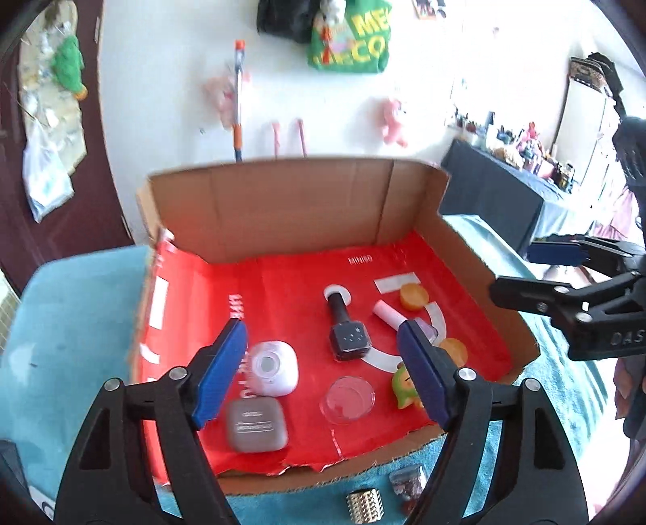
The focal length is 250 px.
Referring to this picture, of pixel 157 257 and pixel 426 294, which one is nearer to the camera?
pixel 157 257

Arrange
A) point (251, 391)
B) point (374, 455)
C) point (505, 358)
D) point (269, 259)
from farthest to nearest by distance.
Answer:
point (269, 259), point (505, 358), point (251, 391), point (374, 455)

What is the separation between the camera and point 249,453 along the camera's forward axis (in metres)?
0.149

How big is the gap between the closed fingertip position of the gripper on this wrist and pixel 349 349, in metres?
0.102

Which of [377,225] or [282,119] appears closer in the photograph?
[377,225]

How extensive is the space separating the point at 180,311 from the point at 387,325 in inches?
8.77

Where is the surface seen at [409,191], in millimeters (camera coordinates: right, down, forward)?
(120, -90, 315)

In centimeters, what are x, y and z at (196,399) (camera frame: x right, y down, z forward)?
(-3.9, 4.4, 6.1)

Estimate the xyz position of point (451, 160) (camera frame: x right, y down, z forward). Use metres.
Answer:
(0.743, -0.556, 1.203)

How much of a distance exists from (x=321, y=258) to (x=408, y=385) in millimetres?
201

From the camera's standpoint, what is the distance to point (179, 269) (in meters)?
0.252

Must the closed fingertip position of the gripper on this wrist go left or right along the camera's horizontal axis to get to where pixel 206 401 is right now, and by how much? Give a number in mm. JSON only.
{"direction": "left", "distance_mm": 37}

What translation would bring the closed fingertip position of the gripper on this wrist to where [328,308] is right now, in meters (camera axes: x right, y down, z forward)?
(0.008, 0.022, 0.144)

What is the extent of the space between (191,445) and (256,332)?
204 millimetres

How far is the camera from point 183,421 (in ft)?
0.162

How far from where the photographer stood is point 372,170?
0.920ft

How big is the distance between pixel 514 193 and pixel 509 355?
0.985m

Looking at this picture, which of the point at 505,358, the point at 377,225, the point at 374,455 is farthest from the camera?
the point at 377,225

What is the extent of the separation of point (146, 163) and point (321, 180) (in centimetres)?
112.2

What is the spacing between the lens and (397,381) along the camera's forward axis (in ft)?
0.632

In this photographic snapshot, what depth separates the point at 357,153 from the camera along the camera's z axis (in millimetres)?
1151

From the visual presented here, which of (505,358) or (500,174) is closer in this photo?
(505,358)

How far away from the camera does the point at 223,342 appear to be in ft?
0.299

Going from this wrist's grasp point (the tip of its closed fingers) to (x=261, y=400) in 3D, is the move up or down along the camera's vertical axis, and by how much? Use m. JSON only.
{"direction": "down", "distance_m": 0.081}

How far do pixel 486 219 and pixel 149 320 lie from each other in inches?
51.25

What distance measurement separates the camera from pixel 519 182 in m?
0.791

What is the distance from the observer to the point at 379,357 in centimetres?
23.3
